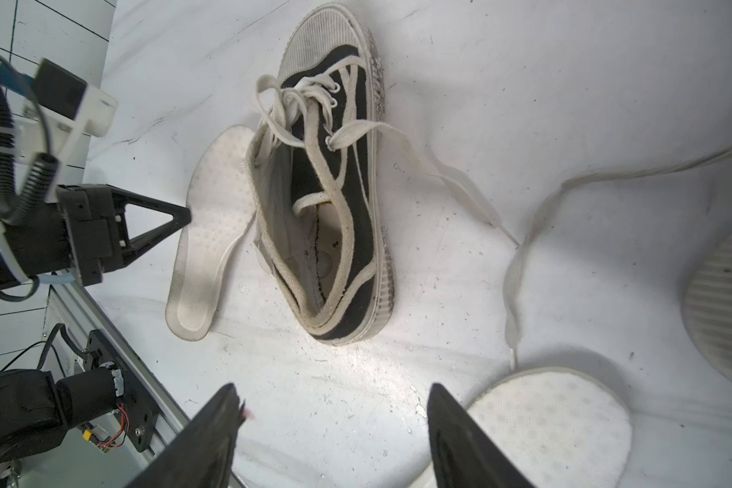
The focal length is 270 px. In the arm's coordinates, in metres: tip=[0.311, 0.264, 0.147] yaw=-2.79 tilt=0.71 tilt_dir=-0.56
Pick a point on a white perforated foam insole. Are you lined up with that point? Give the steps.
White perforated foam insole: at (219, 200)
Going straight down, the gripper lands at: (411, 327)
Error right in the image: about -0.205 m
Error up in the image: about 0.110 m
Image right, in the arm's axes = (cos(yaw), sin(yaw)) = (cos(-2.79), sin(-2.79)) = (-0.939, -0.344)
Image up, in the arm's axes = (-sin(yaw), cos(yaw)) = (0.344, -0.939)
Move = error right * image right + error up * image up = -0.205 * (-0.939, -0.344) + 0.110 * (0.344, -0.939) = (0.230, -0.033) m
New position = tip + move = (0.311, 0.264) + (0.230, -0.033) = (0.541, 0.231) m
Length of the move = sqrt(0.230^2 + (-0.033)^2) = 0.232 m
Lined up (within 0.02 m)? 0.232 >= 0.02, so no
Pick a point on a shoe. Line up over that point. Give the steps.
Shoe: at (311, 158)
Going straight down, the gripper lands at: (411, 327)
Error right in the image: about -0.033 m
Error up in the image: about 0.098 m
Image right, in the arm's axes = (cos(yaw), sin(yaw)) = (cos(-2.79), sin(-2.79)) = (-0.939, -0.344)
Image up, in the arm's axes = (-sin(yaw), cos(yaw)) = (0.344, -0.939)
Move = error right * image right + error up * image up = -0.033 * (-0.939, -0.344) + 0.098 * (0.344, -0.939) = (0.065, -0.081) m
New position = tip + move = (0.311, 0.264) + (0.065, -0.081) = (0.376, 0.183) m
Length of the move = sqrt(0.065^2 + (-0.081)^2) = 0.104 m
Already lined up (within 0.02 m)? 0.104 >= 0.02, so no
